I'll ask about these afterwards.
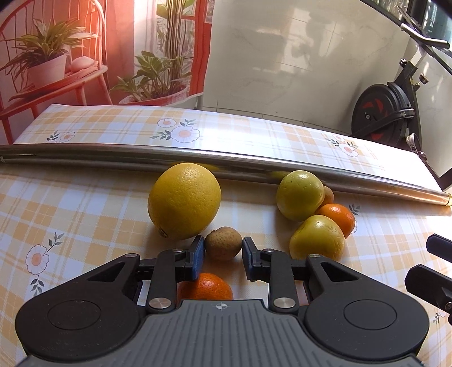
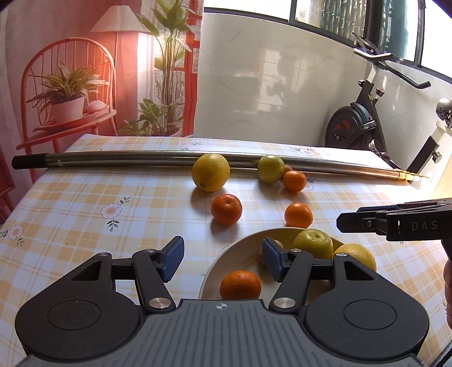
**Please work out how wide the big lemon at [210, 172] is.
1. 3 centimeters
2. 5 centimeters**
2

